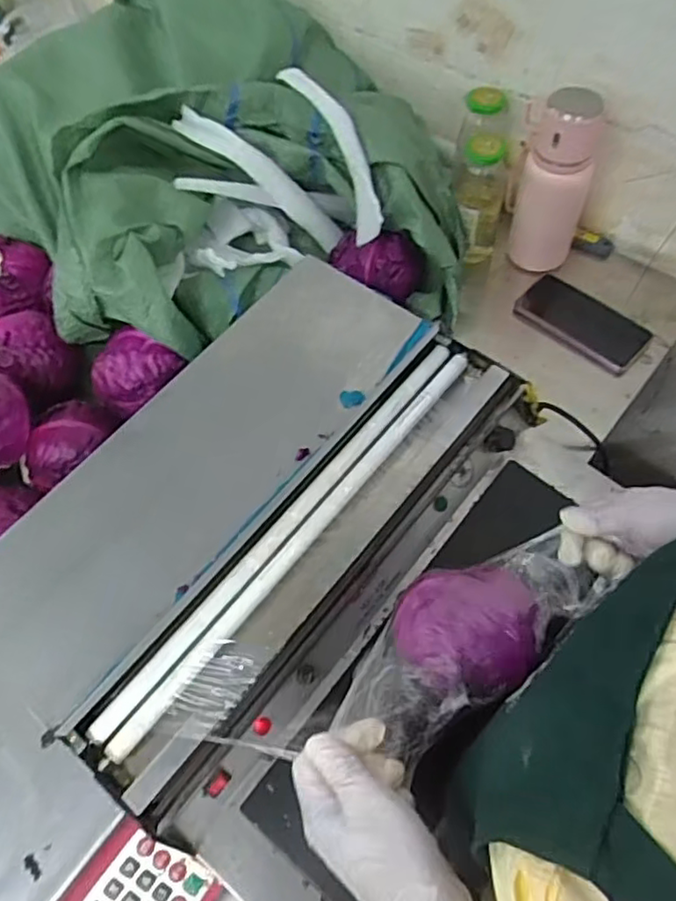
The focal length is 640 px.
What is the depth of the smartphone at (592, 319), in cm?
81.1
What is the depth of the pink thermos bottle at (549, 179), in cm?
79.2
